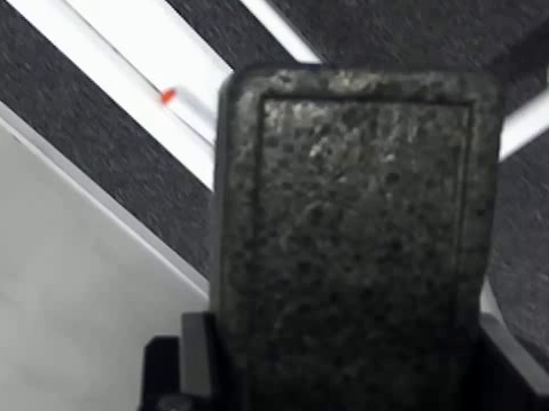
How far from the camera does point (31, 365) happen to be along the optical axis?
0.453 meters

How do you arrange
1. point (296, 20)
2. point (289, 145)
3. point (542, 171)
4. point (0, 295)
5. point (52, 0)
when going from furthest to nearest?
point (542, 171)
point (296, 20)
point (52, 0)
point (0, 295)
point (289, 145)

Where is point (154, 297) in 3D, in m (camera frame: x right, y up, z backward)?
(-0.083, -0.063, -0.532)

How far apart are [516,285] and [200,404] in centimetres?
181.3

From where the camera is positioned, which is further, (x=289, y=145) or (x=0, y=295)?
(x=0, y=295)

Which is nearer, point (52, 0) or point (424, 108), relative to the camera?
point (424, 108)

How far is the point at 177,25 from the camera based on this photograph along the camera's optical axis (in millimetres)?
707

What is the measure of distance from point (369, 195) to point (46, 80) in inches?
59.35

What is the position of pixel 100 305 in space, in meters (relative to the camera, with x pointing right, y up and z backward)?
(-0.113, -0.065, -0.497)

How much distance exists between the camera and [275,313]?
150mm

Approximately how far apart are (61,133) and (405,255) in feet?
5.073

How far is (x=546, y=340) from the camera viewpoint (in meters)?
1.932

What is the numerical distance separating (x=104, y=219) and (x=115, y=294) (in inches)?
2.22

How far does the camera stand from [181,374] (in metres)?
0.135

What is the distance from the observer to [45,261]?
0.483m

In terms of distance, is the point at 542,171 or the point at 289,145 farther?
the point at 542,171

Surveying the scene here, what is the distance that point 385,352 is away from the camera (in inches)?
6.05

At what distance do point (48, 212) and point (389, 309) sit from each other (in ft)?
1.261

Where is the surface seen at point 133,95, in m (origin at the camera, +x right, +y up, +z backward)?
(-0.131, 0.101, -0.722)

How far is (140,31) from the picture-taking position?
27.92 inches

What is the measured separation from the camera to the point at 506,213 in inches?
68.59

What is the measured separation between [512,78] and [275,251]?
1.523 meters

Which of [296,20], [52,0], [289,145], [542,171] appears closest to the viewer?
[289,145]
